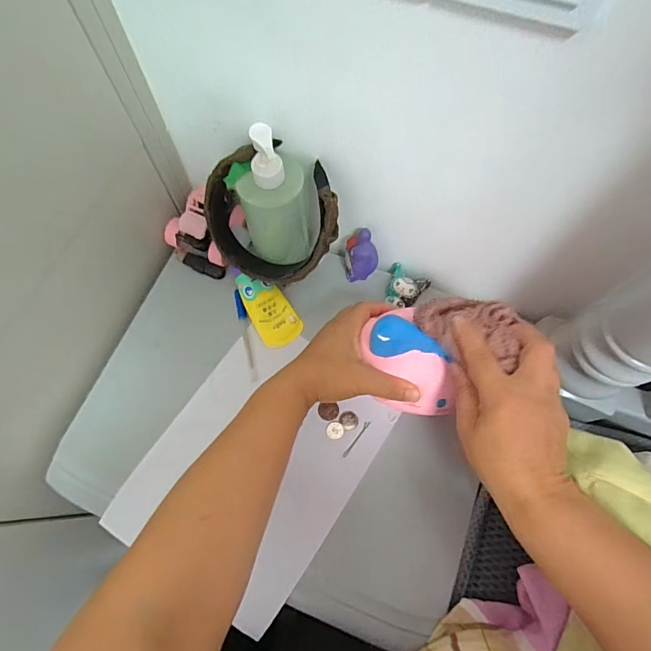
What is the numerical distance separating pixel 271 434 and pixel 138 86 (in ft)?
1.149

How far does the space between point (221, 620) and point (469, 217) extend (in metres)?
0.434

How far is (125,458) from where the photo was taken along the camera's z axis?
50.2cm

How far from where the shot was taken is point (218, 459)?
315 millimetres

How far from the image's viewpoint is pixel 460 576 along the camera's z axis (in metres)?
0.437

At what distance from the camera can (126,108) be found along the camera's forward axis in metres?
0.406

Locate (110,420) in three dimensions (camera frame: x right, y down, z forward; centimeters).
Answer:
(-25.3, 11.2, 50.3)

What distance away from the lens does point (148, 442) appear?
0.512m

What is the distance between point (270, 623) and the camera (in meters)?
0.444

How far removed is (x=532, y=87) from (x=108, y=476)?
0.597 metres

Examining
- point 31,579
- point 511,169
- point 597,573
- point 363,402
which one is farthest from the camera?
point 31,579

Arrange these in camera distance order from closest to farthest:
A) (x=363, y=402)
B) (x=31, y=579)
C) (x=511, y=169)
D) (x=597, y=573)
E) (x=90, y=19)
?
(x=597, y=573)
(x=90, y=19)
(x=511, y=169)
(x=363, y=402)
(x=31, y=579)

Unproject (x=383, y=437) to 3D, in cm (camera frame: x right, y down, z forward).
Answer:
(6.5, 12.6, 48.5)

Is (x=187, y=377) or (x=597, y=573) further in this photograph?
(x=187, y=377)

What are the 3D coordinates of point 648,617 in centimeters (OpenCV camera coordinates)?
(18.5, 16.7, 24.5)

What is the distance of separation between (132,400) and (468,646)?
1.408ft

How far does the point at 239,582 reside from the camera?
288 millimetres

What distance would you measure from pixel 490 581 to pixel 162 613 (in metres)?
0.328

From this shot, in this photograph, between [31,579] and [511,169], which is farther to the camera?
[31,579]

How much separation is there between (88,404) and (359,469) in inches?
12.65

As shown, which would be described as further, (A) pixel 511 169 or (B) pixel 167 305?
(B) pixel 167 305

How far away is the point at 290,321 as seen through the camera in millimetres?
524

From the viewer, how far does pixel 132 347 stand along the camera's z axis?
51.7 cm
